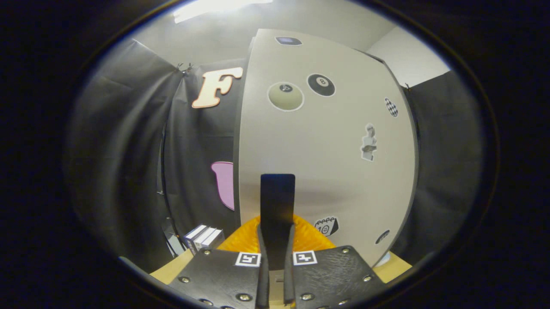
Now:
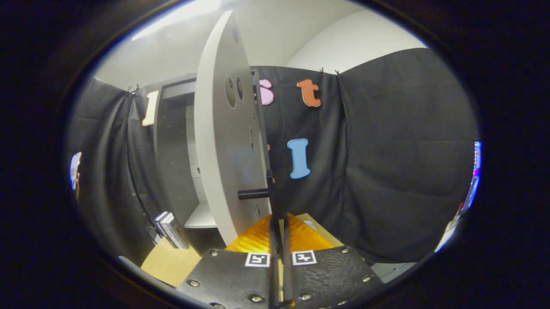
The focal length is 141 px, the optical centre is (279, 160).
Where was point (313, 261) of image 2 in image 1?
on the gripper
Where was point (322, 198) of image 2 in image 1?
hidden
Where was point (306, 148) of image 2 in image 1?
hidden
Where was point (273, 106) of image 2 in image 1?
hidden
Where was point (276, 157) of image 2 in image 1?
hidden
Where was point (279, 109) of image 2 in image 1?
hidden
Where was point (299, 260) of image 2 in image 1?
on the gripper
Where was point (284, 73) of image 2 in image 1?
hidden
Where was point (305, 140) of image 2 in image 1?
hidden
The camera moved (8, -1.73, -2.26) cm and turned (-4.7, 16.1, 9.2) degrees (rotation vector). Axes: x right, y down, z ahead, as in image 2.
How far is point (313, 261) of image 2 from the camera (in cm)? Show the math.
Same point in image 1: it moves with the camera, so can't triangulate
Estimated depth ≈ 5.9 cm
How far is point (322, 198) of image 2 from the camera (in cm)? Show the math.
Same point in image 1: hidden, so can't triangulate
Estimated depth ≈ 111.5 cm
